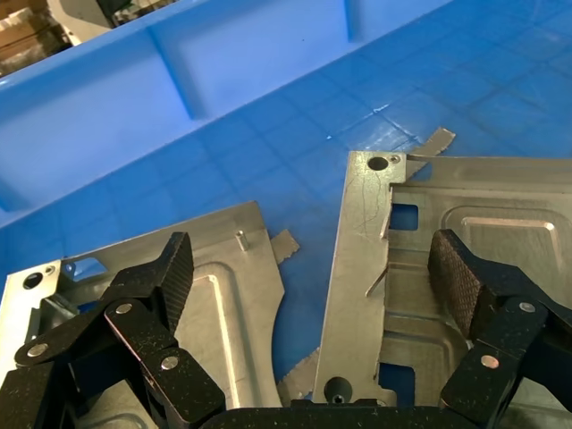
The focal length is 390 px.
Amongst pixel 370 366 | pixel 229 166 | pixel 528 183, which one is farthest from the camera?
pixel 229 166

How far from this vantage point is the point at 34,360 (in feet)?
0.298

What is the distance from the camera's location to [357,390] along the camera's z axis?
0.118m

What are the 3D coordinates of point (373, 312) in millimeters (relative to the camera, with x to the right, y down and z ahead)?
(30, 33, 133)

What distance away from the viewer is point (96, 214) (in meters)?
0.236

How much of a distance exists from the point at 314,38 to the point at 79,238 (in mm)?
198

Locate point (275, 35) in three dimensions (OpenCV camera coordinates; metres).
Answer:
(-0.007, -0.115, 0.251)

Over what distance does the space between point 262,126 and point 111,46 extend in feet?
0.319

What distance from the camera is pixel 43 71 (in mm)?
207

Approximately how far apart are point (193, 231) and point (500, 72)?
20.7 centimetres

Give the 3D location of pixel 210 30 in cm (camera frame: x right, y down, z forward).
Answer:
(-4.5, -11.0, 23.2)

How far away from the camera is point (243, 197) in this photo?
0.219 m

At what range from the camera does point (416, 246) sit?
6.77 inches

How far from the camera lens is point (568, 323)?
9.9 centimetres

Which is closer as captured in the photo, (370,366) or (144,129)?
(370,366)

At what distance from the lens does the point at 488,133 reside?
0.696 ft

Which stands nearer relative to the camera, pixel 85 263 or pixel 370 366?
pixel 370 366

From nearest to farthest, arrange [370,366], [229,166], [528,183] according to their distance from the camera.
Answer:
[370,366]
[528,183]
[229,166]

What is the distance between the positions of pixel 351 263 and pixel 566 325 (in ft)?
0.221

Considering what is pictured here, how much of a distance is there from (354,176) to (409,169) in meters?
0.033

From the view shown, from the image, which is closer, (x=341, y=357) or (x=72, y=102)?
(x=341, y=357)

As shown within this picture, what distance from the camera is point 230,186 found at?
227 mm

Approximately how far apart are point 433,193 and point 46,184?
0.755 ft
